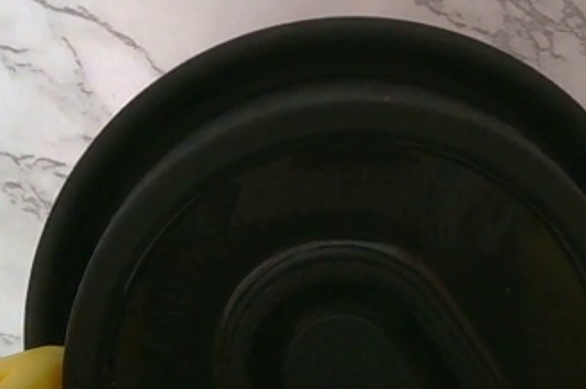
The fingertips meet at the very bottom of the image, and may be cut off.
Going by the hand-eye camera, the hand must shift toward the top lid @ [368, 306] up.
